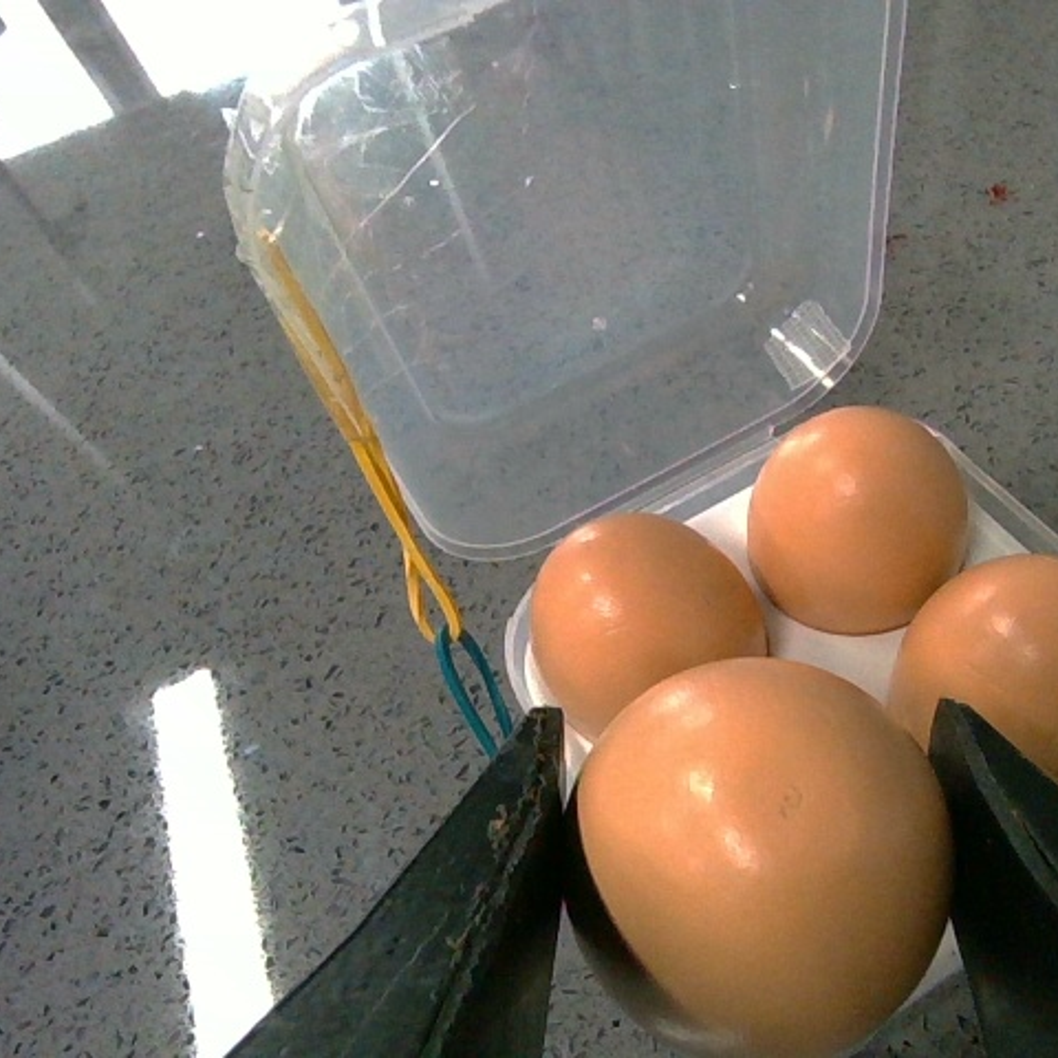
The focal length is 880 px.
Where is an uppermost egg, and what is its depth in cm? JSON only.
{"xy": [858, 512], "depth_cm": 15.5}
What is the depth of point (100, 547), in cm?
26.3
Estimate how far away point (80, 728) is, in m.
0.223
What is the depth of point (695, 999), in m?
0.080
